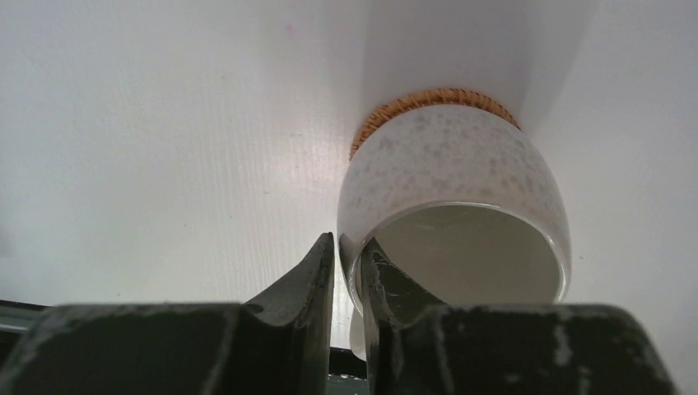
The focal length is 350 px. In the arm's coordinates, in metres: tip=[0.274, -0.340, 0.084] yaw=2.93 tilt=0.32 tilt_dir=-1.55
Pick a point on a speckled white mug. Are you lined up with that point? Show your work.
Speckled white mug: pixel (449, 193)
Where the gripper would land: (356, 163)
Error right in the picture ~ 0.034 m
Error up in the picture ~ 0.037 m, ignoring height (the point only appears below the landing spot because of the viewpoint)
Picture right, in the arm's axes = (cos(yaw), sin(yaw)) = (cos(2.93), sin(2.93)) = (-0.978, 0.210)
Picture up, in the arm's axes = (-sin(yaw), cos(yaw)) = (-0.210, -0.978)
Move = error right * picture right + error up * picture up = 0.034 * (-0.978, 0.210) + 0.037 * (-0.210, -0.978) = (-0.041, -0.029) m
New position = tip + move = (0.274, -0.340) + (-0.041, -0.029) = (0.233, -0.369) m
Distance to move = sqrt((-0.041)**2 + (-0.029)**2) = 0.050 m
Lined up (within 0.02 m)? 0.050 >= 0.02, so no
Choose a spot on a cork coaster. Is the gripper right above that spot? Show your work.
Cork coaster: pixel (442, 95)
Where the gripper would land: (356, 163)
Error right in the picture ~ 0.044 m
Error up in the picture ~ 0.043 m
Picture right, in the arm's axes = (cos(yaw), sin(yaw)) = (cos(2.93), sin(2.93)) = (-0.978, 0.210)
Picture up, in the arm's axes = (-sin(yaw), cos(yaw)) = (-0.210, -0.978)
Move = error right * picture right + error up * picture up = 0.044 * (-0.978, 0.210) + 0.043 * (-0.210, -0.978) = (-0.052, -0.033) m
New position = tip + move = (0.274, -0.340) + (-0.052, -0.033) = (0.222, -0.373) m
Distance to move = sqrt((-0.052)**2 + (-0.033)**2) = 0.062 m
Lined up (within 0.02 m)? 0.062 >= 0.02, so no
